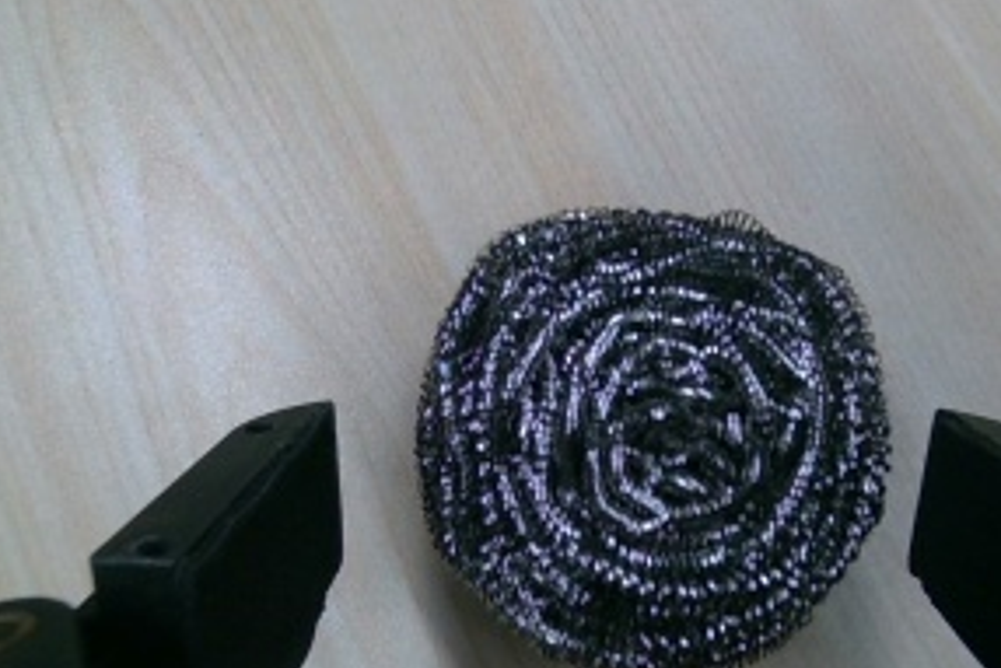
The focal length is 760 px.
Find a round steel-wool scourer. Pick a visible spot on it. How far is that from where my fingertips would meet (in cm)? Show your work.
Where the fingertips would meet: at (612, 432), depth ≈ 11.2 cm
Round steel-wool scourer: at (652, 414), depth ≈ 8.7 cm
Forward = object depth − fingertip depth = 8.7 − 11.2 = -2.5 cm
Right of the fingertips ≈ 0.3 cm
Down from the fingertips ≈ -0.3 cm
Total distance = √(forward² + right² + down²) = √((-2.5)² + 0.3² + (-0.3)²) = 2.5 cm
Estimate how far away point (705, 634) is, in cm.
8.8
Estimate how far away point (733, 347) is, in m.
0.087
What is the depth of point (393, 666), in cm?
12.1
